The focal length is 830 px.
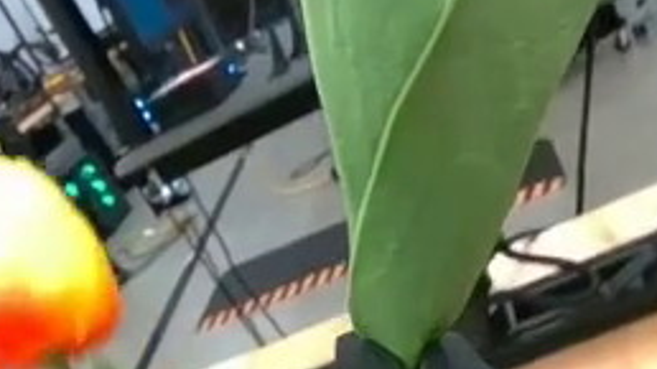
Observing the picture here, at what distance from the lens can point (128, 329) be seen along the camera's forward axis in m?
3.52

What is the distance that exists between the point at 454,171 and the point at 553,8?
22 mm

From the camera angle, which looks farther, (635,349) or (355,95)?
(635,349)

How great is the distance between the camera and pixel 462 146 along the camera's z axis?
0.320 feet

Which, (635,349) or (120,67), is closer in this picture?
(635,349)

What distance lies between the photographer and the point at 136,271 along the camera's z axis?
4.18 m

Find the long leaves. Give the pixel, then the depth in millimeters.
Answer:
[485, 49], 95 millimeters

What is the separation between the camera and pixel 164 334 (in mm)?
3304

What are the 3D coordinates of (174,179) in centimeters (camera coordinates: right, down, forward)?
(-23.4, -0.6, 126.4)

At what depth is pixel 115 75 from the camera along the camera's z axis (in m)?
1.25

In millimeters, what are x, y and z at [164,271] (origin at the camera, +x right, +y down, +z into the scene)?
(-791, 421, 3981)

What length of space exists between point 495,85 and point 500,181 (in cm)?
1.1

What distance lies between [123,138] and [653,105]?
2.37 m

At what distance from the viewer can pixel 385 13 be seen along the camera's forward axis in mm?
101

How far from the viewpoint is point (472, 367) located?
0.287ft

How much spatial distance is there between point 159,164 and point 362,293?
3.833ft

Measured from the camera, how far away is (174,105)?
1.26 m
